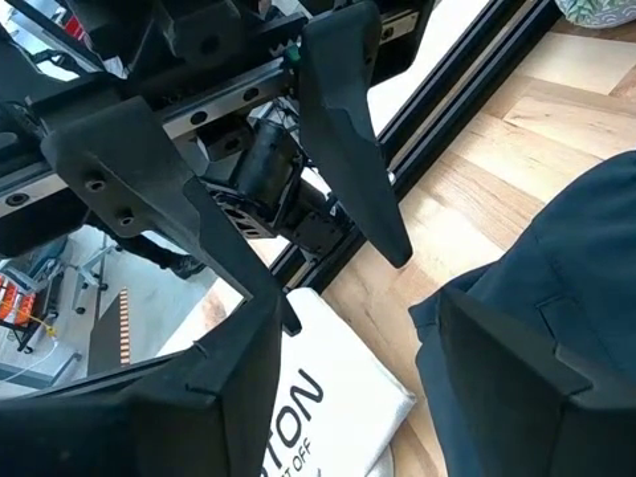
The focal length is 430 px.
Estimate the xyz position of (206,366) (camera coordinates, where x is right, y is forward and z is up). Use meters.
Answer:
(-0.017, 0.066, -0.019)

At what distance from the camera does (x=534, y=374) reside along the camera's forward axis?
6.8cm

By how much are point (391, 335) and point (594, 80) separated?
0.812 ft

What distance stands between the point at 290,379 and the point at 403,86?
13.30 inches

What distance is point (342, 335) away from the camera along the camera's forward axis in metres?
0.331

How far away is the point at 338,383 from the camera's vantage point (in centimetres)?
31.7

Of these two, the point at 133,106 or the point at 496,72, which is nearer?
the point at 133,106

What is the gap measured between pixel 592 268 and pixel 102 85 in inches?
8.08

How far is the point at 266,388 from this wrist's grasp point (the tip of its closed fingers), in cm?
3.7

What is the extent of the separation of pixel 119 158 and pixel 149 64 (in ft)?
0.116

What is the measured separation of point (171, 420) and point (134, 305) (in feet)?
10.227

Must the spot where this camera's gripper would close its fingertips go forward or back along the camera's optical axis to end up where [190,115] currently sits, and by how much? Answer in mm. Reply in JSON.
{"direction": "forward", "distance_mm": 36}

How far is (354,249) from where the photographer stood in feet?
1.365

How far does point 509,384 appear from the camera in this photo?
77mm

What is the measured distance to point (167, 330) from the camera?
7.720ft

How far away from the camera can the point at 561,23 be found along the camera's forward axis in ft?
1.187

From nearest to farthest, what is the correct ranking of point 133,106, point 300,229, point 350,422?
1. point 133,106
2. point 350,422
3. point 300,229

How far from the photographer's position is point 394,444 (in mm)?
298

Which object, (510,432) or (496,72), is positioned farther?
(496,72)

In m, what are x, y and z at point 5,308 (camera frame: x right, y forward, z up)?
(-2.457, 3.435, -0.548)

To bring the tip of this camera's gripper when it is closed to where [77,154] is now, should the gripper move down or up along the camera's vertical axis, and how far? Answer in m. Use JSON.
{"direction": "up", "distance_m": 0.040}

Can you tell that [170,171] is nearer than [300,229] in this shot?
Yes

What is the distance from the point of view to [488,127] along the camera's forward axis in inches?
14.58

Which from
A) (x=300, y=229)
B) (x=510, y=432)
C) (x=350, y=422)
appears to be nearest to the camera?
(x=510, y=432)

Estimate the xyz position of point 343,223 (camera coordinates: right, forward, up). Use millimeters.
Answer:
(25, 412, 15)

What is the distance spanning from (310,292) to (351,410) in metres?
0.110

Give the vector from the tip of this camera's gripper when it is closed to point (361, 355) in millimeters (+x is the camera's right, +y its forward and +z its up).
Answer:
(18, 203, -67)
